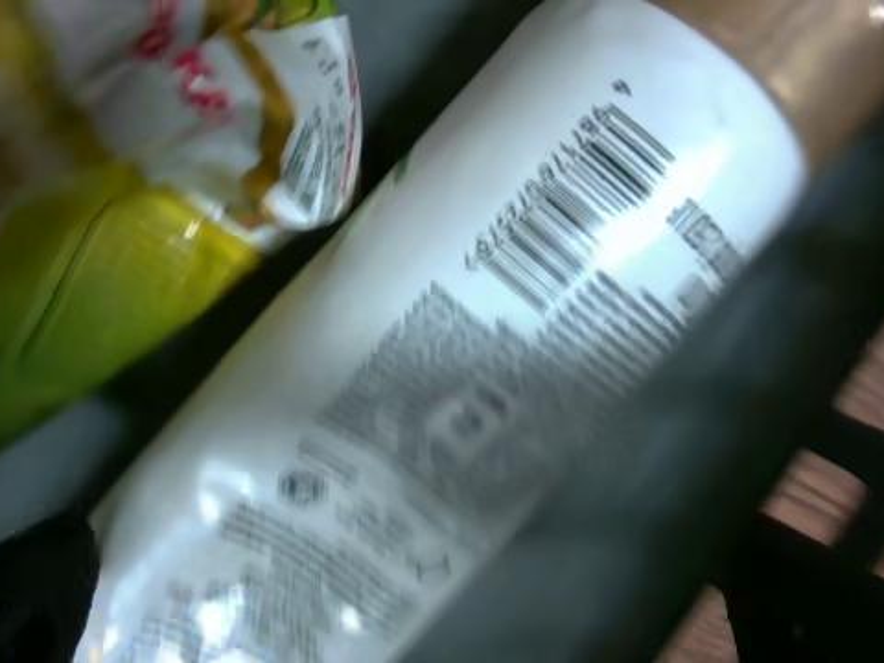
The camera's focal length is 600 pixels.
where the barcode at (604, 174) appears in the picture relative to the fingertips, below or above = above
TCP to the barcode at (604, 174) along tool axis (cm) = 1.5
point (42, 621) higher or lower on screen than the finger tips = lower
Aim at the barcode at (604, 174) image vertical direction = up
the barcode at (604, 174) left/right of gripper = right
